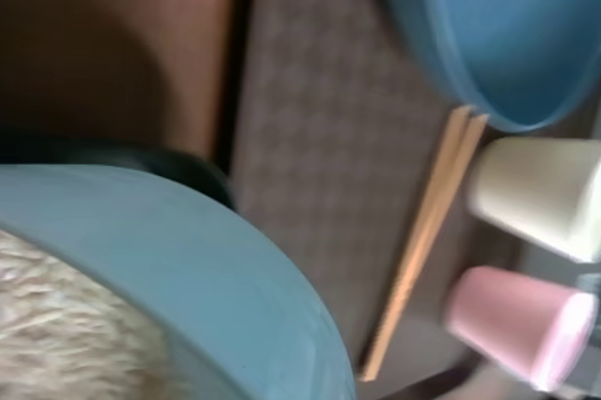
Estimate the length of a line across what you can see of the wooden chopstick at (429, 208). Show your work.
Real size ≈ 16.8 cm
Edge pixels: (363, 360), (468, 120)
Size in the image = √((468 - 363)² + (360 - 120)²) = 262 px
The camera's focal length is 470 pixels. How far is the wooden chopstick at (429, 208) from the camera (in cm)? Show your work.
Depth = focal length · real size / size in the image = 470 · 16.8 / 262 = 30.1 cm
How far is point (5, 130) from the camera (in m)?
0.134
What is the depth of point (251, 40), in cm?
18.0
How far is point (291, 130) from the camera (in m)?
0.208
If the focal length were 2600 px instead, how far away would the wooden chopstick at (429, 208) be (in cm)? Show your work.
Depth = focal length · real size / size in the image = 2600 · 16.8 / 262 = 166.7 cm
